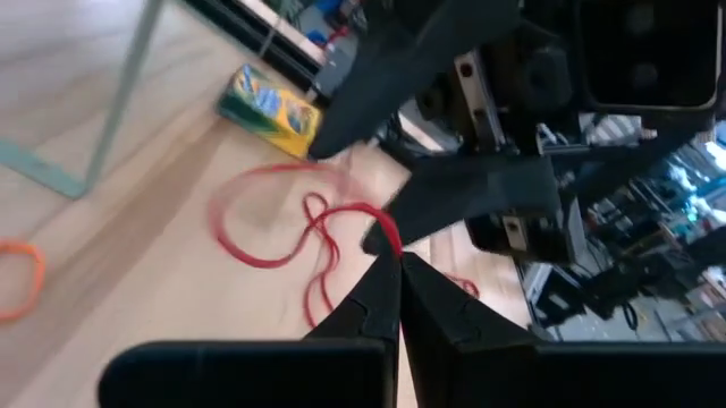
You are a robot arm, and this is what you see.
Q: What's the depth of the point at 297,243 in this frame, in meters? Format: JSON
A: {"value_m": 0.315}
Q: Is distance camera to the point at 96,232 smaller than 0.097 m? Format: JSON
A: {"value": false}
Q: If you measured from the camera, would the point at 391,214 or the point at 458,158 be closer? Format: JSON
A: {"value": "point at 391,214"}
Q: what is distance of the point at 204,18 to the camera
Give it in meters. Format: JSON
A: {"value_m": 0.455}
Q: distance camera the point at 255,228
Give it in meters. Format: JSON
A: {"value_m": 0.295}
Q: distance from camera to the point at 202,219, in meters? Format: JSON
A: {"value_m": 0.268}
